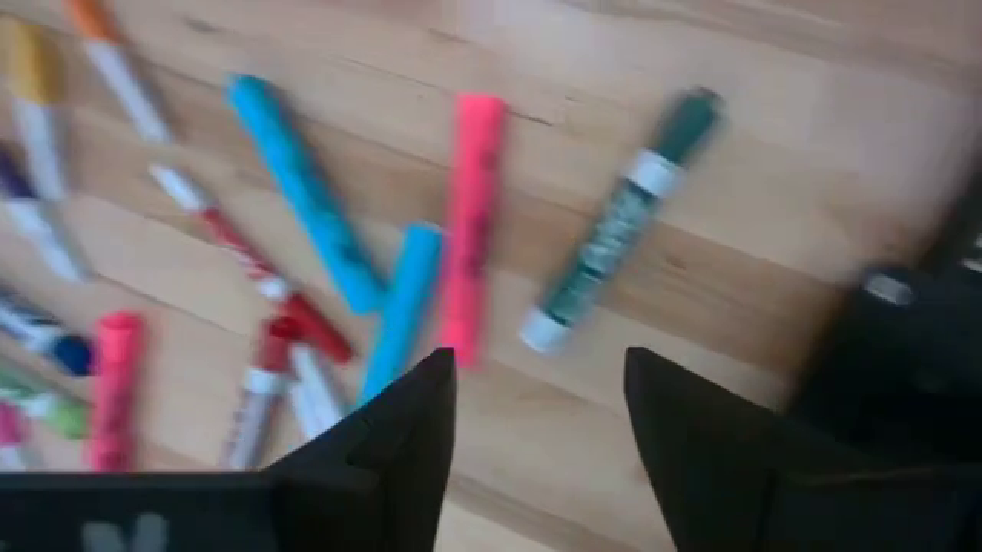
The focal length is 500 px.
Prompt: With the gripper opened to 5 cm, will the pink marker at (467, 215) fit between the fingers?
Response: yes

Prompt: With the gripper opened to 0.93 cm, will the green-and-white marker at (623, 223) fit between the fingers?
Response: no

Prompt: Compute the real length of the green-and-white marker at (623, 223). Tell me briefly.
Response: I make the green-and-white marker at (623, 223) about 12.5 cm.

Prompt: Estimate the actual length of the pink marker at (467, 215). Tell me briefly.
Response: Best guess, 12.2 cm.

